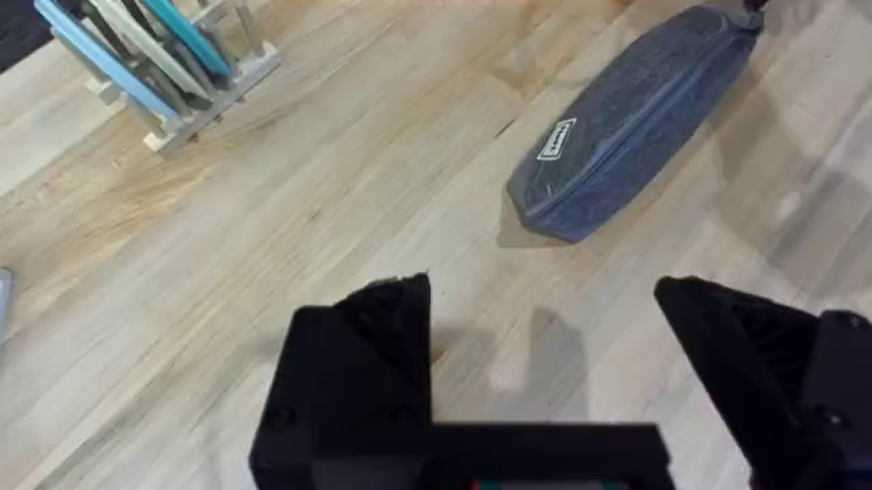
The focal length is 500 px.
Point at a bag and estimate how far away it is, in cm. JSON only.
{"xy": [634, 123], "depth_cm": 33.0}
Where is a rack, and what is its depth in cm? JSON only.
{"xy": [232, 97], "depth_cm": 40.0}
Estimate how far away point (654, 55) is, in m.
0.378
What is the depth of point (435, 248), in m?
0.392
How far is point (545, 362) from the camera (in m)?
0.377
